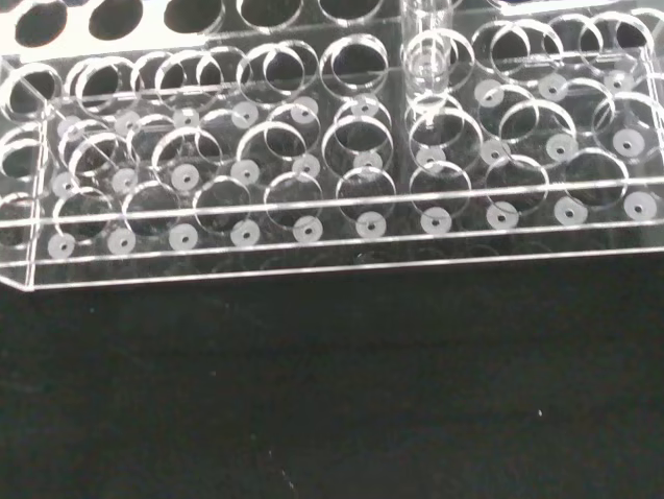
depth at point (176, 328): 237 mm.
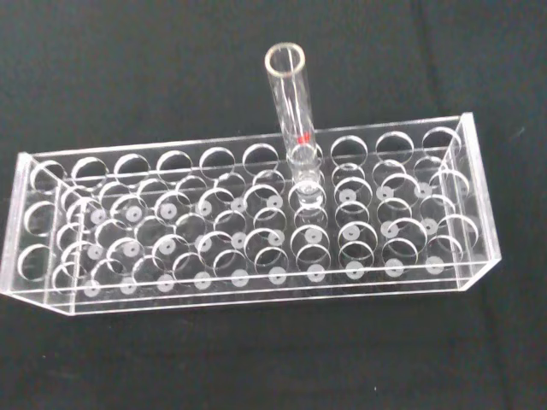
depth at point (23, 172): 291 mm.
